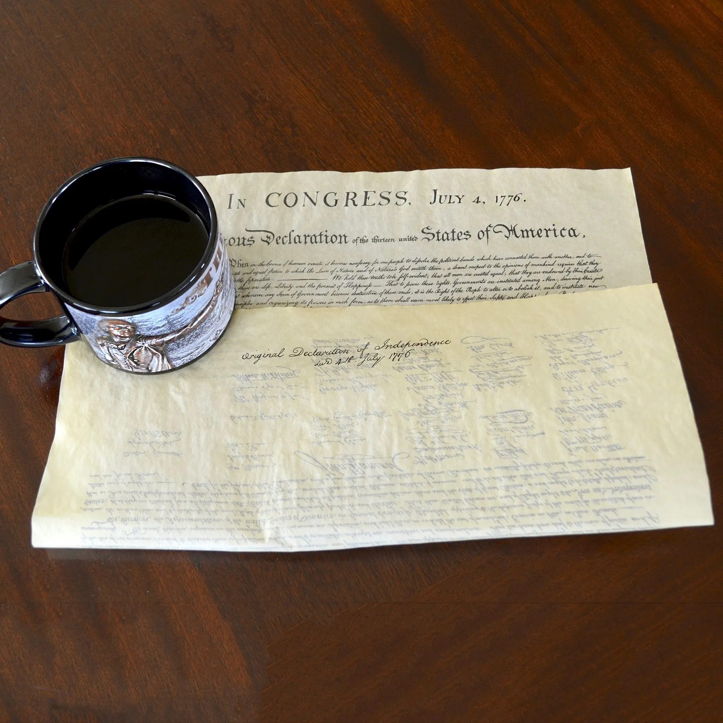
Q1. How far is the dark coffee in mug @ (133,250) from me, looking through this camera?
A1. about 49.7cm

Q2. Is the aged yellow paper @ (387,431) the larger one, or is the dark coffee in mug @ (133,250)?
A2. the aged yellow paper

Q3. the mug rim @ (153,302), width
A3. about 8.4cm

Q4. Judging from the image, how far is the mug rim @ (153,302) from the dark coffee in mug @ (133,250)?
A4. about 5.0cm

